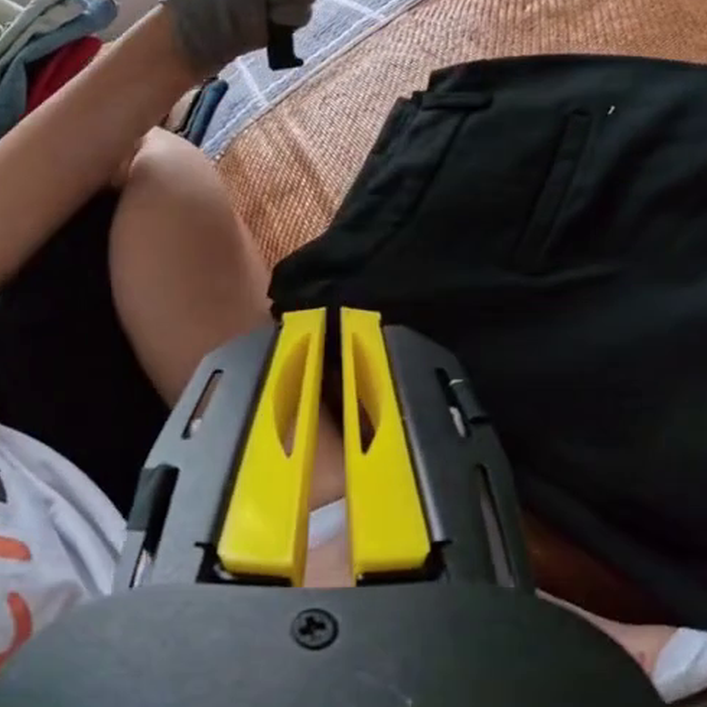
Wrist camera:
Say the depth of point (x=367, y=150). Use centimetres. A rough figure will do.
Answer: 32 cm
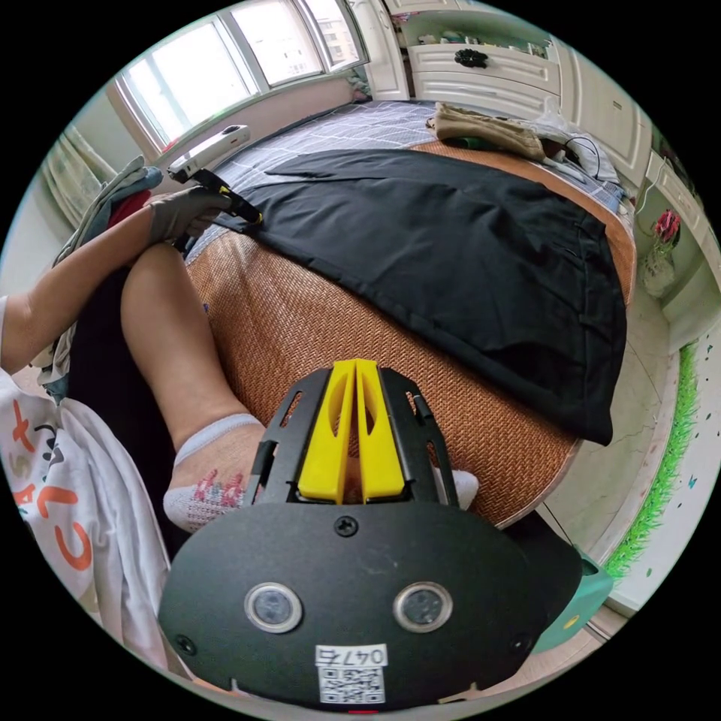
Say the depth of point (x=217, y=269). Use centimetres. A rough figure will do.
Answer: 29 cm
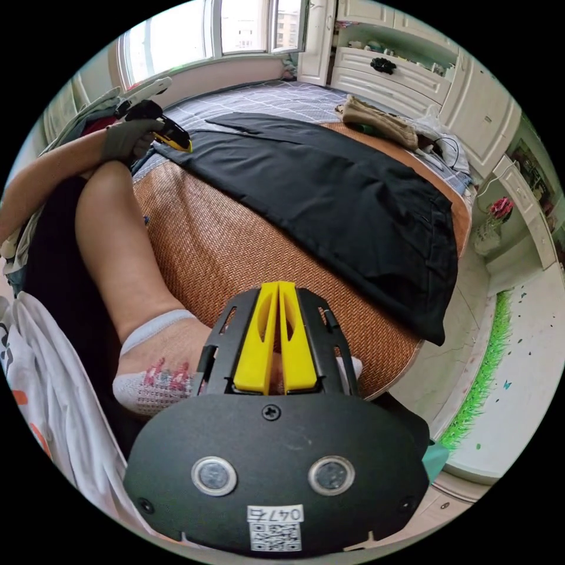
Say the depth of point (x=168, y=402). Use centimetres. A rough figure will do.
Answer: 9 cm
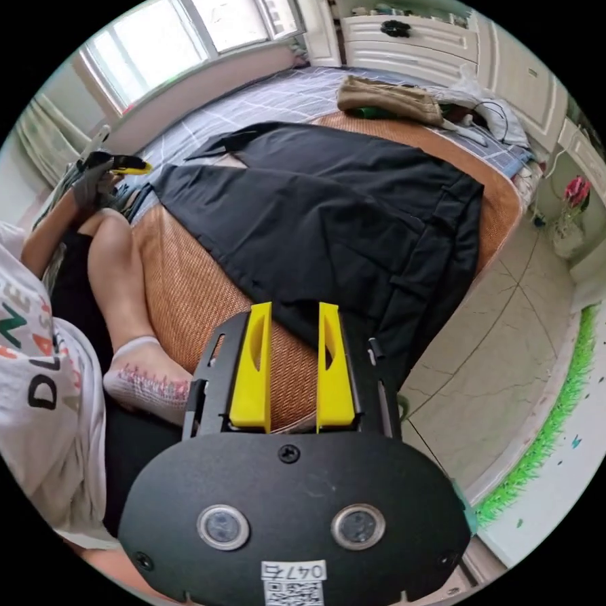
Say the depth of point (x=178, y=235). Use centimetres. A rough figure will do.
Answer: 34 cm
